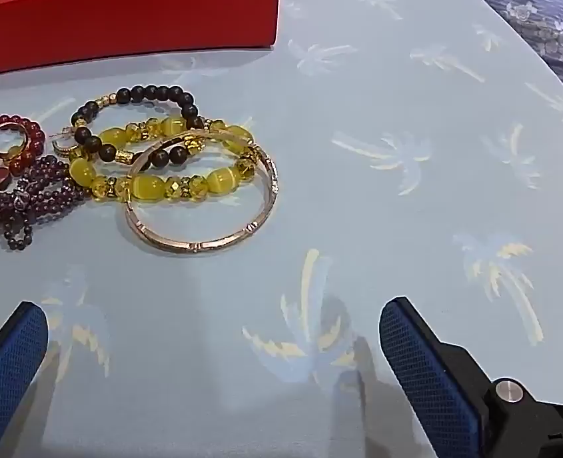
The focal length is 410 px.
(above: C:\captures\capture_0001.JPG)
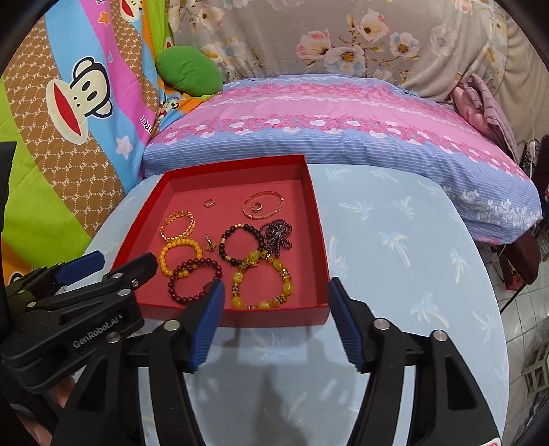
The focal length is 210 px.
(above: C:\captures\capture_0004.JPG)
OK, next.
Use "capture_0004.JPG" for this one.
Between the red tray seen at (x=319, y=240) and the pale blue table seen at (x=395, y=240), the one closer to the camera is the red tray.
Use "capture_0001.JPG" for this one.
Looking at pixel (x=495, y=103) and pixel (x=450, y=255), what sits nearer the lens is pixel (x=450, y=255).
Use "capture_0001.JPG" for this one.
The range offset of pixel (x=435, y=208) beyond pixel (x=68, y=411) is 65 mm.
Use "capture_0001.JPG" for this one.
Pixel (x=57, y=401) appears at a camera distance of 111 mm.
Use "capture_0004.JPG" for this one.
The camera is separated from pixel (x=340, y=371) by 155 mm.
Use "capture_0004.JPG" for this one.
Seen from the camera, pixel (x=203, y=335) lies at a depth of 74 mm.
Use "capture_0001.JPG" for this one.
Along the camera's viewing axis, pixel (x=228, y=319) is 137 mm out.
